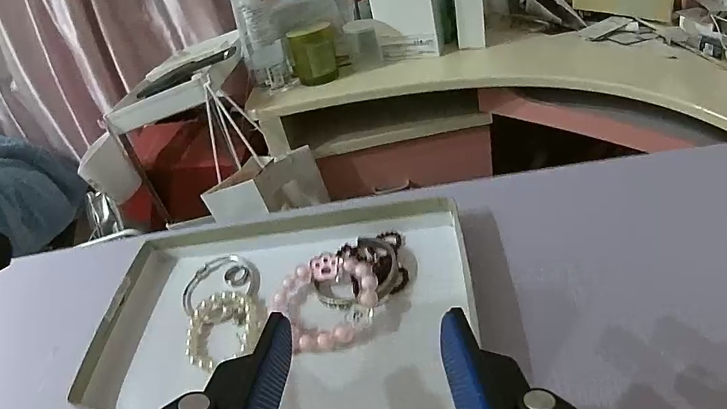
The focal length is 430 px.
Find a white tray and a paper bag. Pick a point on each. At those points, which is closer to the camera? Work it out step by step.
White tray: at (381, 387), depth ≈ 24.6 cm
Paper bag: at (270, 185), depth ≈ 65.6 cm
Comparison: 24.6 < 65.6
Closer to the camera: white tray
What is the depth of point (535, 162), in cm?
93.0
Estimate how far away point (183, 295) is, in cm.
34.4
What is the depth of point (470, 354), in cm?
9.7
